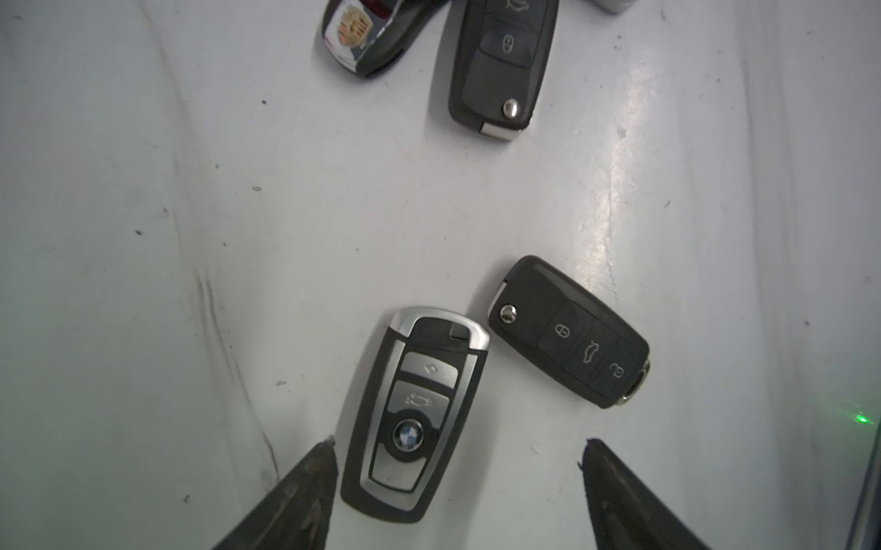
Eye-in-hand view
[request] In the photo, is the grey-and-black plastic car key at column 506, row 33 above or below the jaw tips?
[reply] above
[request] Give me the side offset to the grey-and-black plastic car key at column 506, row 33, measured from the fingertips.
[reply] right 1.9 centimeters
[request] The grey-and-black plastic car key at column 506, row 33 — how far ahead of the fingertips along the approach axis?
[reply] 7.2 centimeters
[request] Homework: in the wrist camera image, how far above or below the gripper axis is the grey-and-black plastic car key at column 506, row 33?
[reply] up 11.0 centimeters
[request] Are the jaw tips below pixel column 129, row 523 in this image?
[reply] no
